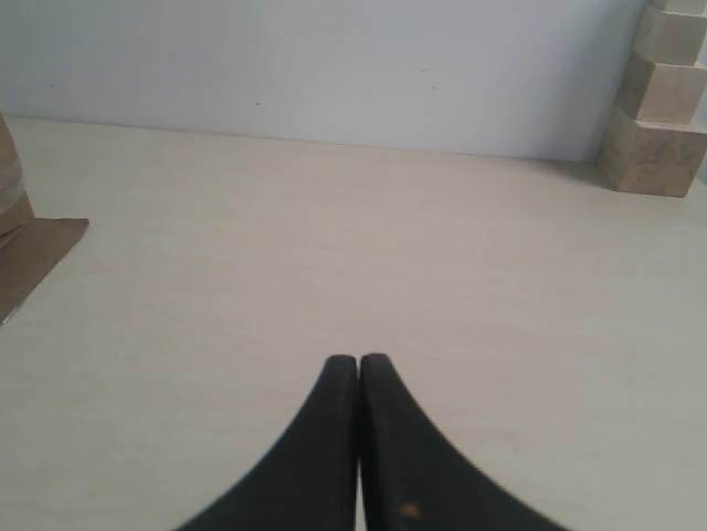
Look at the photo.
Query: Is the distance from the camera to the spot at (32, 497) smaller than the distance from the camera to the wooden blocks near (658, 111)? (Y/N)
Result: Y
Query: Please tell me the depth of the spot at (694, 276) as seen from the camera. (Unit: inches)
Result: 19.5 inches
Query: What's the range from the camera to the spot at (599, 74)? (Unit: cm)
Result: 63.2 centimeters
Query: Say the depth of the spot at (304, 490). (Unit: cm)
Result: 6.9 centimeters
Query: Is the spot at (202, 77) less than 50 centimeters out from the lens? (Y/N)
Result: N
